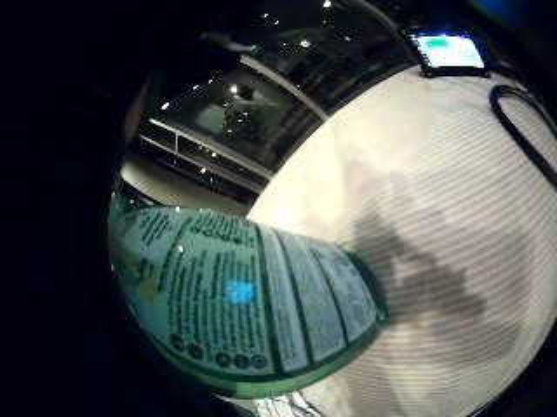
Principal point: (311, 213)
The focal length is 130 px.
- Please compute the straight-line distance between point (408, 289) and point (343, 259). Give it in centimetres. Digits only.
= 6.5
- From the camera, how far is point (355, 263) in centimetres? Digits only.
= 12.2
- If you measured straight from point (211, 244) to point (415, 238) with a ruler, what would you get in centimetres? Digits only.
= 15.4
- What's the camera's distance to point (235, 240) in centimetres? Digits only.
= 7.3
- What's the camera's distance to point (409, 251) in centimetres? Digits only.
= 9.8
